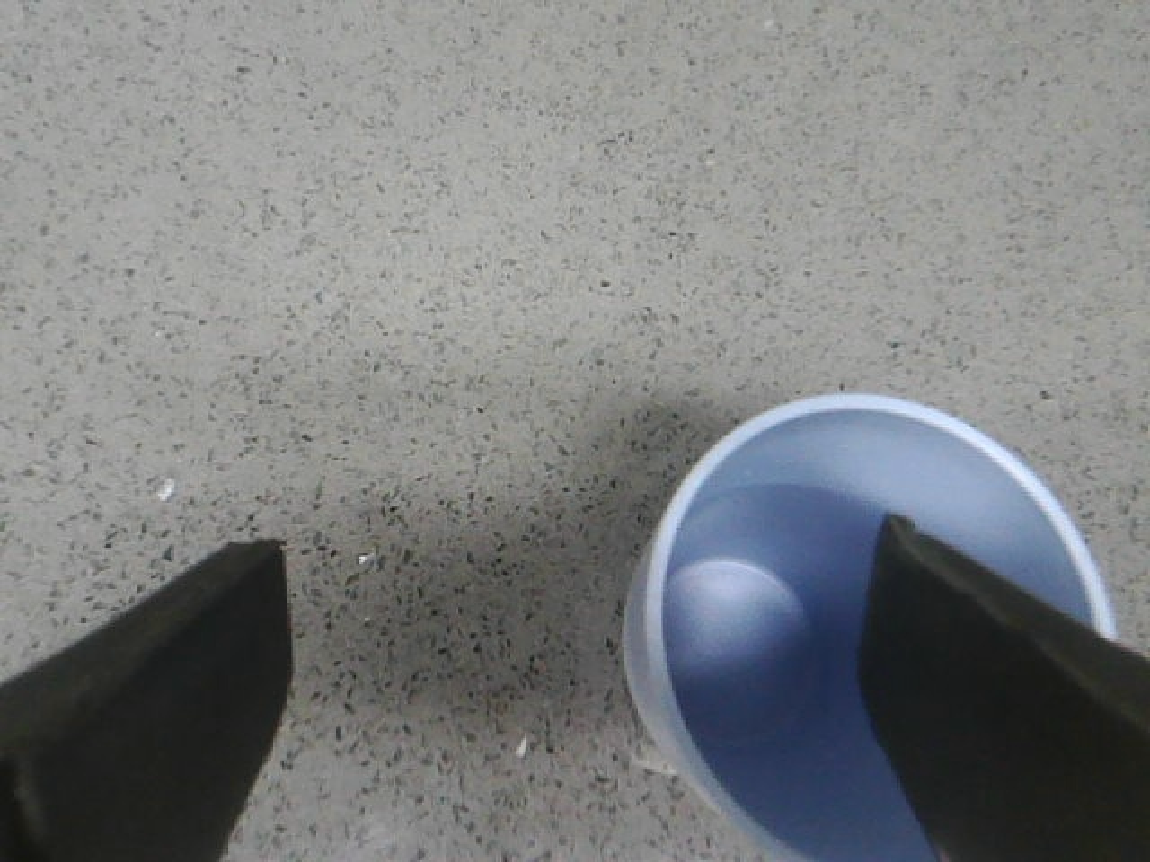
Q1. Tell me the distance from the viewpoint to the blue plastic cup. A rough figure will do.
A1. 250 mm

